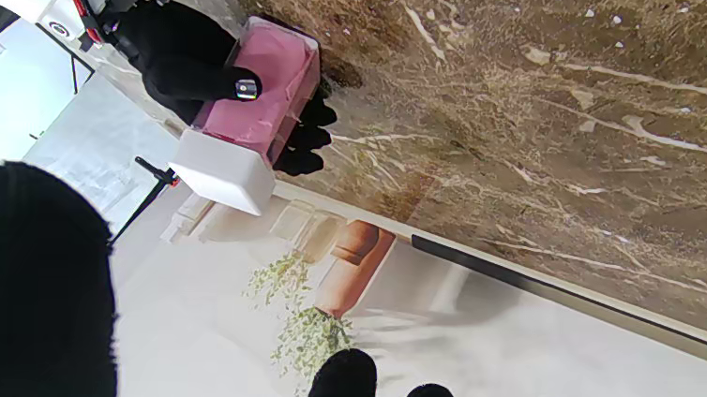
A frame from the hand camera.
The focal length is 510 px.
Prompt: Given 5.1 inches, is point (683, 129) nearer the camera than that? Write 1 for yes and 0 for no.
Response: 0

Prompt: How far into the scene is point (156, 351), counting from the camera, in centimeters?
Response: The depth is 93.9 centimeters.

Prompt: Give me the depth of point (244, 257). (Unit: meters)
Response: The camera is 0.953 meters from point (244, 257).

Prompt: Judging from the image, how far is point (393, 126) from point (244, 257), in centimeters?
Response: That's roughly 58.5 centimeters.

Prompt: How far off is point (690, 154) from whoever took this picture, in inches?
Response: Depth: 10.7 inches.

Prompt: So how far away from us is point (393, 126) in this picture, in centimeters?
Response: About 44.5 centimeters from the camera.

